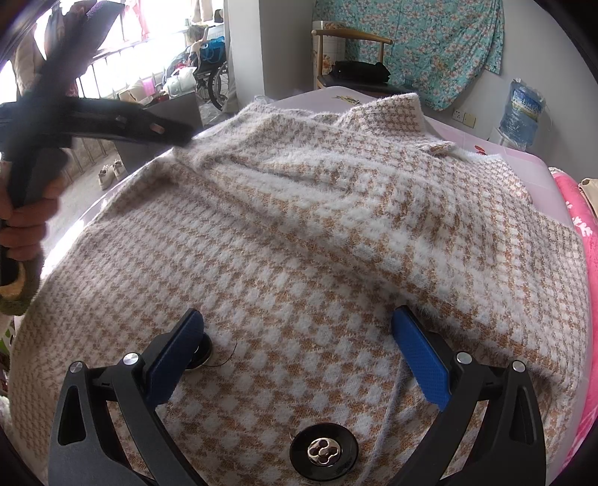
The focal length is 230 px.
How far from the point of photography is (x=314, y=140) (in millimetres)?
204

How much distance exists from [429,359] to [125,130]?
179mm

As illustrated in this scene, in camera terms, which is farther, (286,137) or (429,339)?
(286,137)

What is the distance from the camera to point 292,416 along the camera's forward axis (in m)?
0.078

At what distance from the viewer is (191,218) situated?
16.8 cm

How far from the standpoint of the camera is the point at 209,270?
0.442ft

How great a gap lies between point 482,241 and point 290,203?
131mm

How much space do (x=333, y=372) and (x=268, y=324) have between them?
3.9 centimetres

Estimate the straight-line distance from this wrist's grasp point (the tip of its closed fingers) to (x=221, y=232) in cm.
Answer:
7.5

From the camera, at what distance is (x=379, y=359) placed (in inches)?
3.59

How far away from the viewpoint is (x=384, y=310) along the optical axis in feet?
0.348

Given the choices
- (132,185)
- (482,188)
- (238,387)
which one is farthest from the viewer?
(132,185)

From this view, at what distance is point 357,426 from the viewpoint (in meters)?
0.071

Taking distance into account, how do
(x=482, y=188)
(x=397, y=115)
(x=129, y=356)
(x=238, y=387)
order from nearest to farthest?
(x=129, y=356) < (x=238, y=387) < (x=482, y=188) < (x=397, y=115)

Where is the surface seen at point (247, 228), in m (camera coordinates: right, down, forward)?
(-0.033, -0.012, 0.153)

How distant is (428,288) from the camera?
0.306 ft

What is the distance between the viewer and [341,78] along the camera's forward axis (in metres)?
0.903

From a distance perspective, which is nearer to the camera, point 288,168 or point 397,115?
point 288,168

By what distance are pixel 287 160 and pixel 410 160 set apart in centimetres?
10.8

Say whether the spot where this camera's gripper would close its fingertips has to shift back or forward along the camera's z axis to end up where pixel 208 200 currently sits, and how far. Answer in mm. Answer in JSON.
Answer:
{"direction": "forward", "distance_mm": 44}

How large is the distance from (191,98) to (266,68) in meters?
0.520

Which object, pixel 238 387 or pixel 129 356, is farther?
pixel 238 387

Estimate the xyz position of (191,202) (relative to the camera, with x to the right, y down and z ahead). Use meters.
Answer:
(-0.089, -0.038, 0.180)

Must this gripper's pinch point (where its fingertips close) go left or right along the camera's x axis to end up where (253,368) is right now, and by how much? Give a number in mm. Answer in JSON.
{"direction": "left", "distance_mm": 21}

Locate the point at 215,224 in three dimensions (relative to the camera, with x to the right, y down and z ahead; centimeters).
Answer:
(-5.9, -1.7, 16.1)

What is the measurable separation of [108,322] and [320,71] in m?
1.401

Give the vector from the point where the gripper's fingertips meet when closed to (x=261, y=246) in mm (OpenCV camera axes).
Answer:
(-23, -37, 13)
